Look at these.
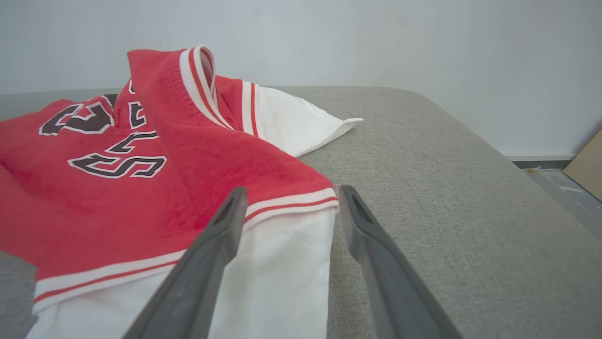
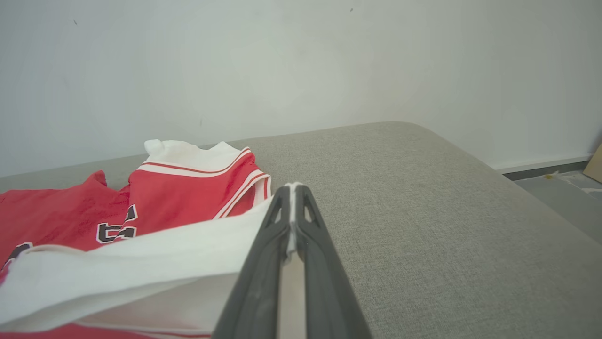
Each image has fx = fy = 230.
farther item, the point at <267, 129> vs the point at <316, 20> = point at <267, 129>
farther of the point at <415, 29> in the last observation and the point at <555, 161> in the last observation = point at <555, 161> in the last observation
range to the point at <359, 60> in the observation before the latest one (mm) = 531
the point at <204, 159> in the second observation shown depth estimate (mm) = 327
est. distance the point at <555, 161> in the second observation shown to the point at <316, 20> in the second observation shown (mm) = 946
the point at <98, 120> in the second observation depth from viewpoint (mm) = 552
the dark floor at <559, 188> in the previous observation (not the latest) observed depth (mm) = 758
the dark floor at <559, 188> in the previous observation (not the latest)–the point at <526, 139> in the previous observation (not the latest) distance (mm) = 226
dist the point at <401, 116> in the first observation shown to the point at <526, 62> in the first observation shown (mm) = 573
